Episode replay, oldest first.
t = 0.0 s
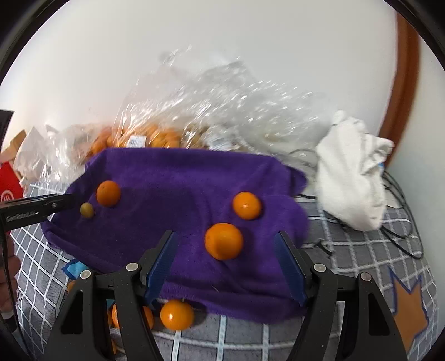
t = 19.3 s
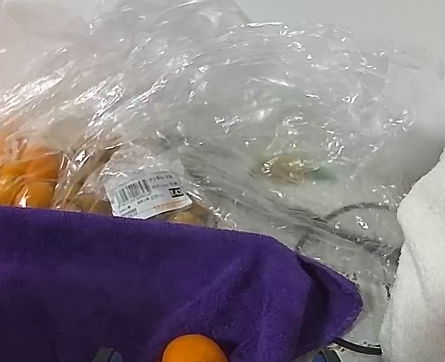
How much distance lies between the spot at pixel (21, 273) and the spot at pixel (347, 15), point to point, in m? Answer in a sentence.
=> I get 0.32 metres.
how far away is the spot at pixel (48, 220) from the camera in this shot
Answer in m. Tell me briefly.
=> Roughly 0.23 metres from the viewpoint.
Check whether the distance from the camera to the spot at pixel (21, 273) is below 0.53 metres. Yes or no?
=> yes
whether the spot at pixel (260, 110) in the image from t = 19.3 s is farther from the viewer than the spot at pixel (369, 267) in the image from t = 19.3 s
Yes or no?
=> yes
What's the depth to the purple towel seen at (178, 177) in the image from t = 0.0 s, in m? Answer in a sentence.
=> The depth is 0.27 metres.
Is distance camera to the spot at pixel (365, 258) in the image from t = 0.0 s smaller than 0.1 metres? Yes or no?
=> no
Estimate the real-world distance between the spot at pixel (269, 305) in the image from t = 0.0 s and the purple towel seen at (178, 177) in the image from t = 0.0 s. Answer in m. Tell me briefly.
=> Just about 0.22 metres.
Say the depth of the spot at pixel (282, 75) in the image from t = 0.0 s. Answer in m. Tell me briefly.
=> Close to 0.30 metres.
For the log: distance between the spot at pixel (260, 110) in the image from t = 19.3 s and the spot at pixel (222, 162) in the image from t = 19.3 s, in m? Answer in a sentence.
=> It's about 0.05 metres.
